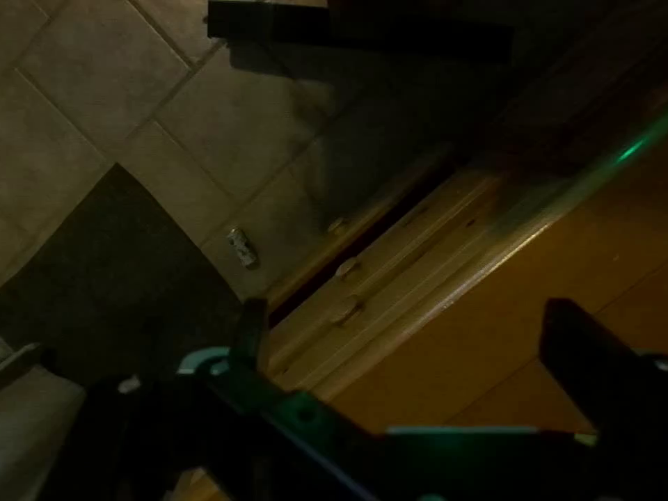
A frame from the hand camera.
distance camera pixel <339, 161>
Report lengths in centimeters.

Approximately 127.7 centimeters.

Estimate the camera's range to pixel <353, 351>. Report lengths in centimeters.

About 44.9 centimeters.

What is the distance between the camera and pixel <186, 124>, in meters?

I'd estimate 1.270 meters.

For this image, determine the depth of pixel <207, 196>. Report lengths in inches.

Looks like 51.6 inches.

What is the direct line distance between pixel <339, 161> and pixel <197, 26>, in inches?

My estimate is 18.4 inches.

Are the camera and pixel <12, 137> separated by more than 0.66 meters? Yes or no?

yes

